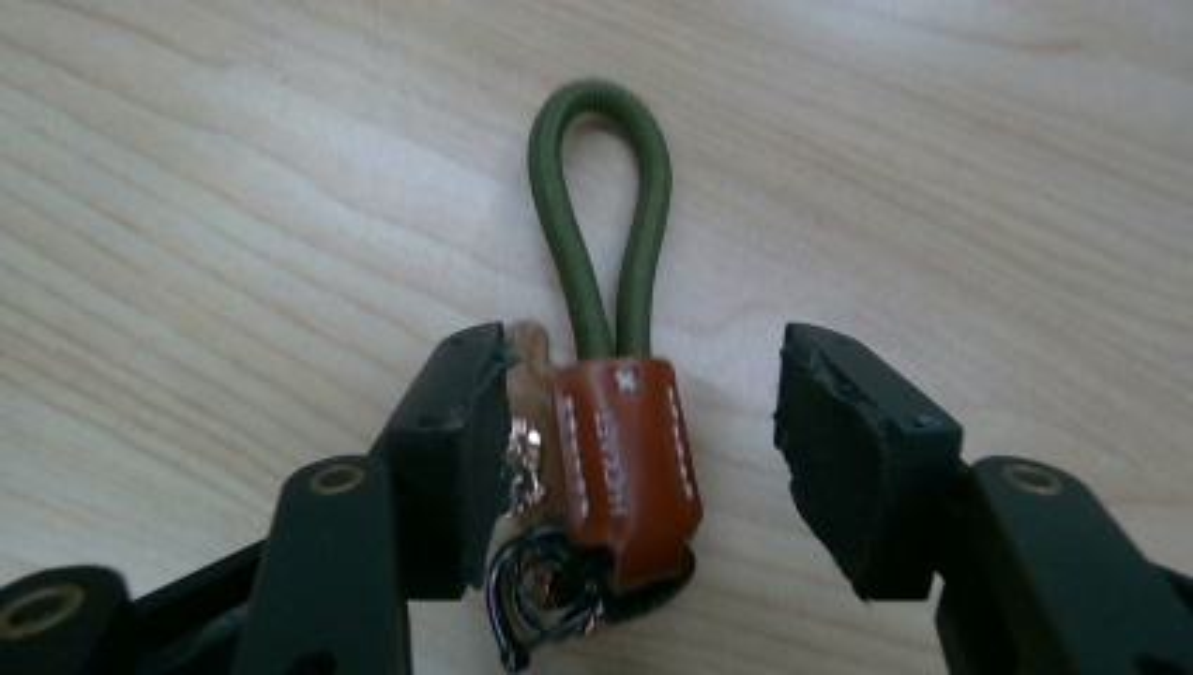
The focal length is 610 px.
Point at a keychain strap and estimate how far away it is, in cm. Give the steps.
Position in the image: (586, 97)
Opposite edges: (540, 225), (666, 211)
Apparent size = sqrt((666 - 540)^2 + (225 - 211)^2) = 127 px
True size: about 2.8 cm
Depth = focal length * true size / apparent size = 610 * 2.8 / 127 = 13.4 cm
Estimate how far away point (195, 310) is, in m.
0.131
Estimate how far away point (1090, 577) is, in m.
0.052
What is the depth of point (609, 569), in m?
0.108
